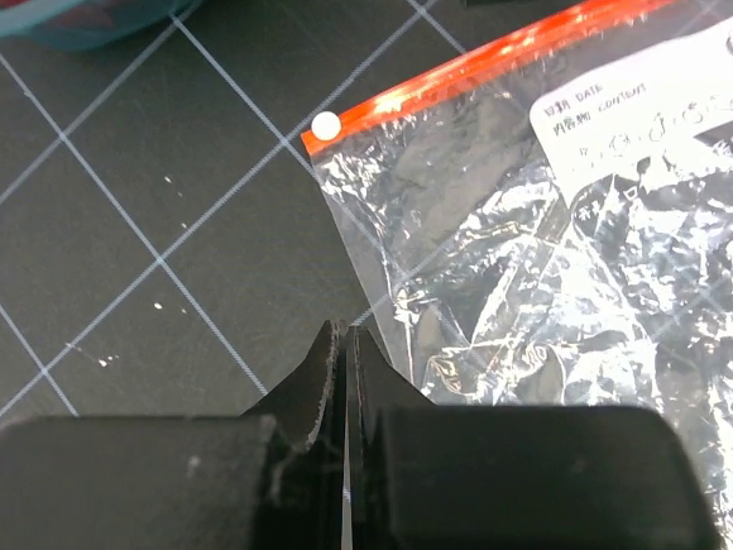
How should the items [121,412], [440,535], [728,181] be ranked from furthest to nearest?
[121,412], [728,181], [440,535]

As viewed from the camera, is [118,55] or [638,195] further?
[118,55]

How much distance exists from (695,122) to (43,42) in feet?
1.15

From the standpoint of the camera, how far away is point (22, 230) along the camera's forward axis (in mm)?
313

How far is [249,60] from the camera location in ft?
0.98

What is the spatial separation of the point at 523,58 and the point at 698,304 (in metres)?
0.16

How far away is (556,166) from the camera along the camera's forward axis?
26.0 cm

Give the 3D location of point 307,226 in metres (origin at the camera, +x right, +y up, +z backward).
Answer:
(-0.034, 0.028, -0.286)

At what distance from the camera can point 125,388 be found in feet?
0.97

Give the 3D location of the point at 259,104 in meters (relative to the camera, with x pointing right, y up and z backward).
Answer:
(-0.064, 0.102, -0.295)

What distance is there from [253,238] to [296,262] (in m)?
0.03

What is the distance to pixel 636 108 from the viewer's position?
0.795ft

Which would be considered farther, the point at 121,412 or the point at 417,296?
the point at 121,412

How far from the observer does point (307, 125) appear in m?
0.29

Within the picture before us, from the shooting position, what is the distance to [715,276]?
0.831ft

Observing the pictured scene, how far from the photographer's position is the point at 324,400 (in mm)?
88

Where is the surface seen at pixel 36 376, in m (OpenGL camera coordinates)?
(-0.208, -0.064, -0.305)

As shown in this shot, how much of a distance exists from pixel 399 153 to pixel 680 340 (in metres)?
0.18

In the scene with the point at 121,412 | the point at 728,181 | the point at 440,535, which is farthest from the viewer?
the point at 121,412

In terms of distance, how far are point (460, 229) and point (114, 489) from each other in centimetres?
25.5

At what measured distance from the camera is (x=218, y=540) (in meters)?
0.03

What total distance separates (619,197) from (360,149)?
14.2 cm

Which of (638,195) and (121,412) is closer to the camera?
(638,195)
